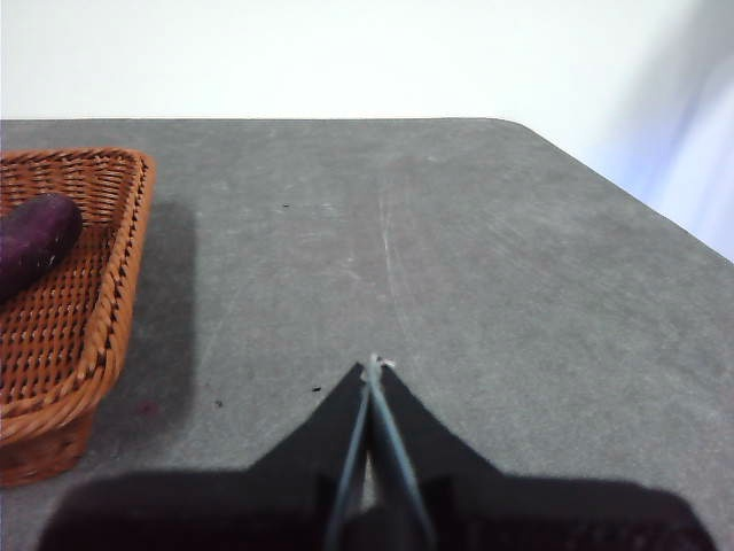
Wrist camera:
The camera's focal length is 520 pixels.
Which of the two, point (372, 297) or point (319, 451), is further from the camera?
point (372, 297)
Could you estimate how much farther point (546, 95) is from the camera than point (217, 302) in centimeters?
41.2 centimetres
Which is farther out, point (416, 272) or point (641, 403)?
point (416, 272)
